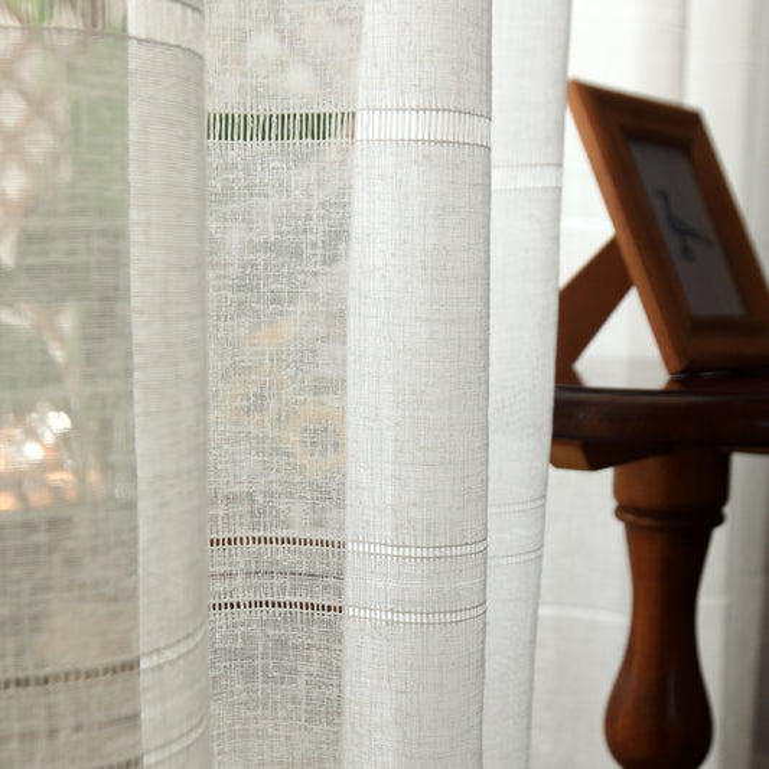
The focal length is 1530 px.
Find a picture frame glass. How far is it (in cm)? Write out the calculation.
Pixel: (687, 228)
Endpoints: (647, 139), (724, 316)
Size in pixels = sqrt((724 - 647)^2 + (316 - 139)^2) = 193 px
Actual size ≈ 14.0 cm
Depth = focal length * actual size / size in pixels = 1530 * 14.0 / 193 = 111.0 cm
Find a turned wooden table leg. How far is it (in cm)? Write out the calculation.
Pixel: (664, 609)
Endpoints: (655, 768), (675, 450)
Size in pixels = sqrt((675 - 655)^2 + (768 - 450)^2) = 319 px
Actual size ≈ 22.4 cm
Depth = focal length * actual size / size in pixels = 1530 * 22.4 / 319 = 107.4 cm
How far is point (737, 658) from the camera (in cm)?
142.3
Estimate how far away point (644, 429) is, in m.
0.929
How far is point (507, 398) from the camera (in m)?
0.880
